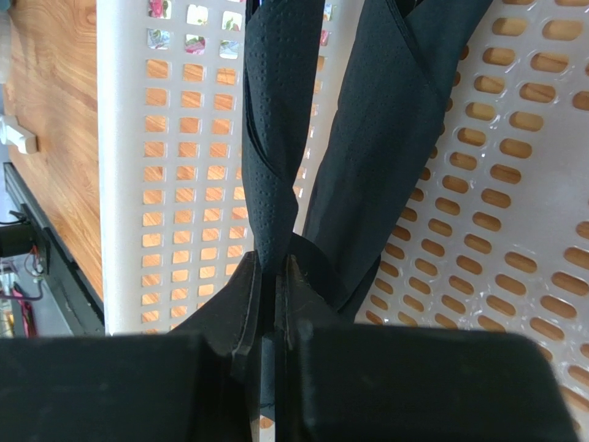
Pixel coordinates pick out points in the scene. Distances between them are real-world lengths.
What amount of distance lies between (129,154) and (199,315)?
0.304 ft

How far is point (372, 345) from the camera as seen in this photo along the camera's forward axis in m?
0.03

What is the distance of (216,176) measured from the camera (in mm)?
182

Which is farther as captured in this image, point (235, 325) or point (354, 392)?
point (235, 325)

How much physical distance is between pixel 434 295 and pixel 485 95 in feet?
0.28

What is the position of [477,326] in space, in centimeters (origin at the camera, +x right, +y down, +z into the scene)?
(7.5, 4.4, 16.7)

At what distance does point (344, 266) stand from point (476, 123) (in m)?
0.08

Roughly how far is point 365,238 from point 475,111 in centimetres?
6.8

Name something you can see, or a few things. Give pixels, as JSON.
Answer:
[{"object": "rolled black paper napkin", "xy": [278, 138]}]

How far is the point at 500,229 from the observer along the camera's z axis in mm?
155

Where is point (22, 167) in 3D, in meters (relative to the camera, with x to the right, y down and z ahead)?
(-0.579, -0.113, 0.799)

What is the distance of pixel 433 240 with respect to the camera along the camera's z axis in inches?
6.87

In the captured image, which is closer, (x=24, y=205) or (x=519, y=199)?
(x=519, y=199)

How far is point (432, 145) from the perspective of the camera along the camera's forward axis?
16.4 centimetres

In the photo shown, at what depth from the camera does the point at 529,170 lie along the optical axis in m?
0.14

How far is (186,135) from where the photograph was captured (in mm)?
165

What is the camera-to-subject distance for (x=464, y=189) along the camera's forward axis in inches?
6.37

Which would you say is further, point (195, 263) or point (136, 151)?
point (195, 263)
